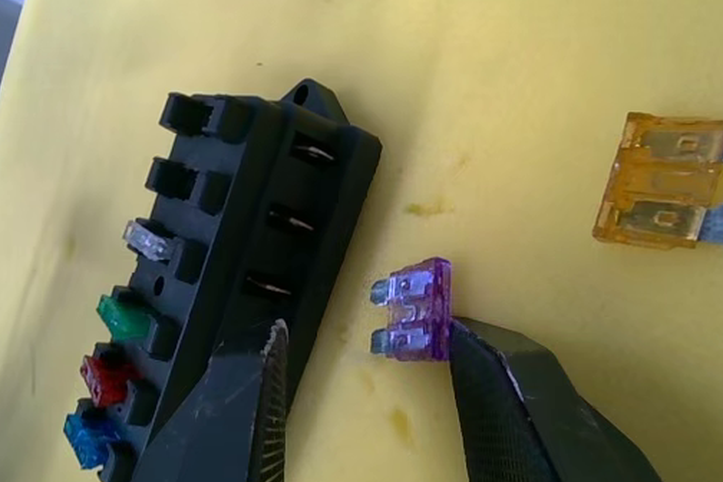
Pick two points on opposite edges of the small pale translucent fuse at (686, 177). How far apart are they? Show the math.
Physical size ≈ 1.7 cm
Edge pixels: (678, 246), (694, 119)
Apparent size = √((694 − 678)² + (246 − 119)²) = 128 px
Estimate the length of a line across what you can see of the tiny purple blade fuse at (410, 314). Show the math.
Physical size ≈ 1.7 cm
Edge pixels: (410, 267), (410, 360)
Apparent size = 360 − 267 = 93 px
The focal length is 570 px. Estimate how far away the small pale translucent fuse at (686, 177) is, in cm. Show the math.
Distance from the camera = focal length × physical size / apparent size = 570 × 1.7 / 128 = 7.6 cm
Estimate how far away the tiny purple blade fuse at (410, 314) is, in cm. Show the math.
Distance from the camera = focal length × physical size / apparent size = 570 × 1.7 / 93 = 10.4 cm
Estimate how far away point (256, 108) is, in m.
0.111
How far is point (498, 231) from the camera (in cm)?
9.7
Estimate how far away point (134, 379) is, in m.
0.131
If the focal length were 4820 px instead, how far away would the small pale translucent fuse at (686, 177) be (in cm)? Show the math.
Distance from the camera = focal length × physical size / apparent size = 4820 × 1.7 / 128 = 64.0 cm
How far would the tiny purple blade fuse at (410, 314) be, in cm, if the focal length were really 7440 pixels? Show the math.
Distance from the camera = focal length × physical size / apparent size = 7440 × 1.7 / 93 = 136.0 cm
